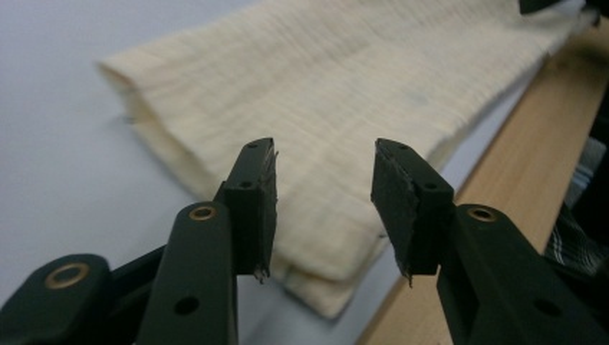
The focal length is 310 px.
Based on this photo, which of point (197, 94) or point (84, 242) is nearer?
point (84, 242)

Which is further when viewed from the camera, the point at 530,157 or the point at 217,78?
the point at 530,157

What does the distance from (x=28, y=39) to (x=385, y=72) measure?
207 mm

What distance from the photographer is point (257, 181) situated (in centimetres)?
8.0

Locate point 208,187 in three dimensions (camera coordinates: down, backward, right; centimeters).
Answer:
(0.6, -12.5, -3.8)

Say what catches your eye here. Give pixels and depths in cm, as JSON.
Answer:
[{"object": "cloth", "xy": [323, 79], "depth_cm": 18.5}]

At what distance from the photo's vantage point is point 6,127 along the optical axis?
13.7cm

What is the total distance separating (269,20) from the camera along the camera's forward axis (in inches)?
8.15

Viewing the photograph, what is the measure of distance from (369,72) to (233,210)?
0.493 feet

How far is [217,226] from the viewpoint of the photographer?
0.227 ft

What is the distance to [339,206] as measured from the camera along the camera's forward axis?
13.7 centimetres

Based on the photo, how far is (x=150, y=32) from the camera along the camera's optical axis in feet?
0.621

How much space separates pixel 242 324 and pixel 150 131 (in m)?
0.096

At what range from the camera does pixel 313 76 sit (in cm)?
18.4

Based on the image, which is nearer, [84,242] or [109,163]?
[84,242]

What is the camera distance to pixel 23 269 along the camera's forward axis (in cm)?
10.5

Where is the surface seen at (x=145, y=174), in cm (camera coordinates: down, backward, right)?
(0.1, -13.3, -6.8)

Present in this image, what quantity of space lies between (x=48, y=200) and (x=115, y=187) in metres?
0.024
